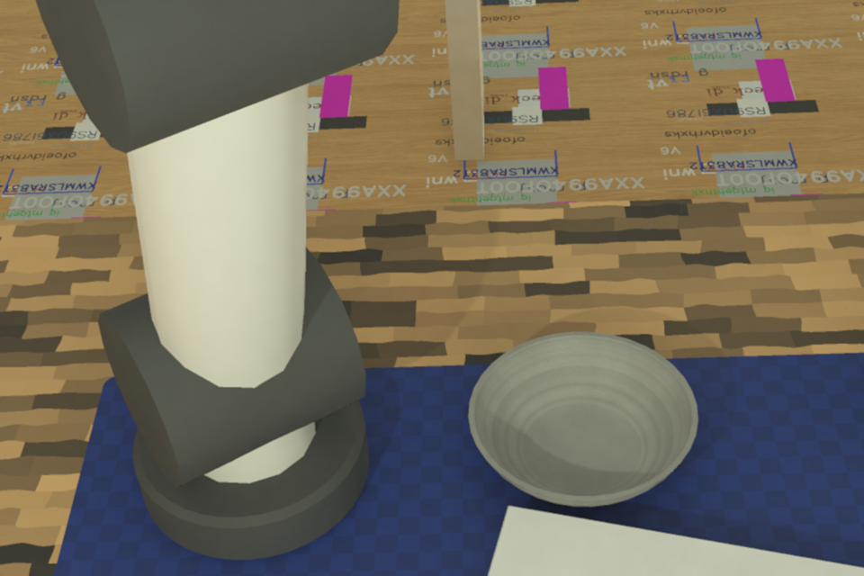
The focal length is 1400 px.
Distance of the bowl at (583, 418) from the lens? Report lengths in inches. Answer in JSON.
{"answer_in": 31.8}
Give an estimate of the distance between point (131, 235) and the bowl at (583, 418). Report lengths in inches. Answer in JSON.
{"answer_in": 13.8}
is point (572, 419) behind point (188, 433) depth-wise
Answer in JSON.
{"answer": true}
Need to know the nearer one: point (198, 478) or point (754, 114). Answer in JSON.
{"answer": "point (198, 478)"}
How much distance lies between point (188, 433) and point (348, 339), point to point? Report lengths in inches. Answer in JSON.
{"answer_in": 3.6}
